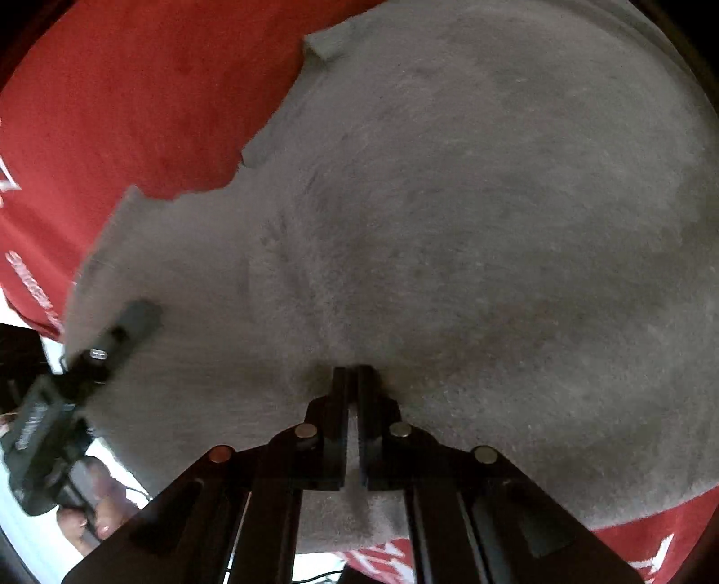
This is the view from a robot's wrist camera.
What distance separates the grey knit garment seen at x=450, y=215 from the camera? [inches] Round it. 4 in
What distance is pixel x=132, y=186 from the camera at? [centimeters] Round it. 16 cm
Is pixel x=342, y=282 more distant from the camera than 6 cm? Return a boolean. true
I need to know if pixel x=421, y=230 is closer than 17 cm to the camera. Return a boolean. true
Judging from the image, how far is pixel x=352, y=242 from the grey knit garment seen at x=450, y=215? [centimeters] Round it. 4 cm
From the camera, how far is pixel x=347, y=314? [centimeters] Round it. 12 cm
